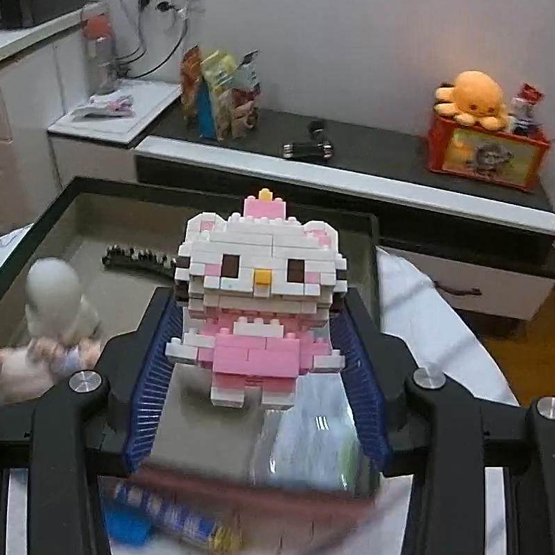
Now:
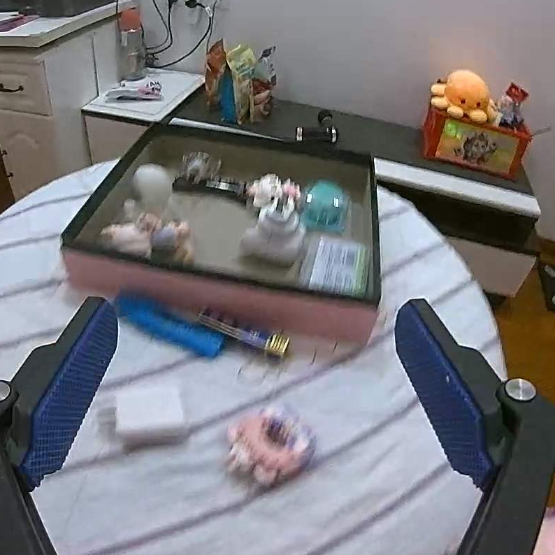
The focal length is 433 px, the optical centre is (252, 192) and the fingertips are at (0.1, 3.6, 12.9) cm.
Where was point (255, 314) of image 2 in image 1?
[193, 495]
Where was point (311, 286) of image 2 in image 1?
[272, 479]
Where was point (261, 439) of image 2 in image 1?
out of view
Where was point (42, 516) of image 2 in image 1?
out of view
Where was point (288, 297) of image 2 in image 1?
[238, 490]
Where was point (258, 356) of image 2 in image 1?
[198, 551]
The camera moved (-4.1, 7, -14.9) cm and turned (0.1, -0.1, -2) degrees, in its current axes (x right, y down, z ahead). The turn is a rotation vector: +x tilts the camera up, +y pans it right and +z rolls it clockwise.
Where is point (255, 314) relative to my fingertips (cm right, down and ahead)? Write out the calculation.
Match in image 1: (193, 495)
Lens distortion: too large to triangulate
Estimated depth ~ 34.6 cm
Right of the camera ~ 0.2 cm
Down from the camera ~ 10.0 cm
From the fingertips = (right, down, depth) - fingertips = (0.2, 10.0, 34.6) - (0.1, 3.6, 12.9) = (0.1, 6.4, 21.7) cm
Between the fingers? no
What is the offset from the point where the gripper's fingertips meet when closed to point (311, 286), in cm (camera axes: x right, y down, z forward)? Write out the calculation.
Match in image 1: (272, 479)
Lens distortion: too large to triangulate
Estimated depth ~ 32.3 cm
Right of the camera ~ 4.5 cm
Down from the camera ~ 7.2 cm
From the fingertips = (right, down, depth) - fingertips = (4.5, 7.2, 32.3) - (0.1, 3.6, 12.9) = (4.4, 3.6, 19.4) cm
Between the fingers? no
